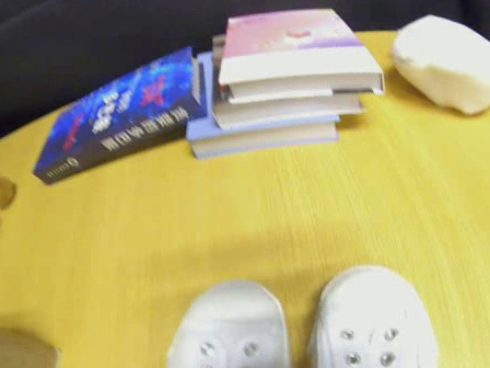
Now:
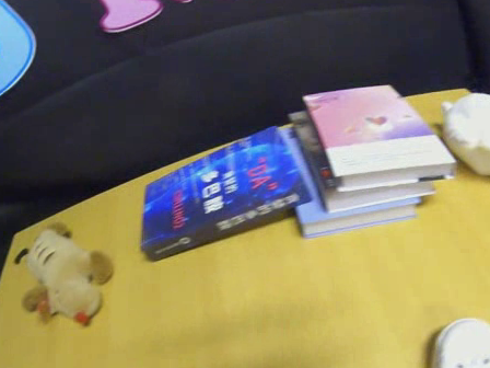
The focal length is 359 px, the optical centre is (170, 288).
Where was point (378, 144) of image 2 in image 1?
[288, 53]
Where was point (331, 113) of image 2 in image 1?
[251, 30]
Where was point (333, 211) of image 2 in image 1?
[225, 127]
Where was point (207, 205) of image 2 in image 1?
[96, 124]
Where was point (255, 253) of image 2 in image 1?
[143, 176]
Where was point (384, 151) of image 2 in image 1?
[291, 59]
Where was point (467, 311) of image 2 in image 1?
[379, 258]
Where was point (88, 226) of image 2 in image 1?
[8, 155]
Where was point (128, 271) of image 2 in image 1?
[26, 195]
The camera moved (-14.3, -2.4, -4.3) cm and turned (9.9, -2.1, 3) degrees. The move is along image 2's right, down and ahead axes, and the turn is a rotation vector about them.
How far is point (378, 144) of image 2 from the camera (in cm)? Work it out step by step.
Same point in image 1: (288, 53)
Lens distortion: too large to triangulate
Depth ≈ 36.6 cm
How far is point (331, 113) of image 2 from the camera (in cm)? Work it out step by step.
Same point in image 1: (251, 30)
Lens distortion: too large to triangulate
Depth ≈ 43.8 cm
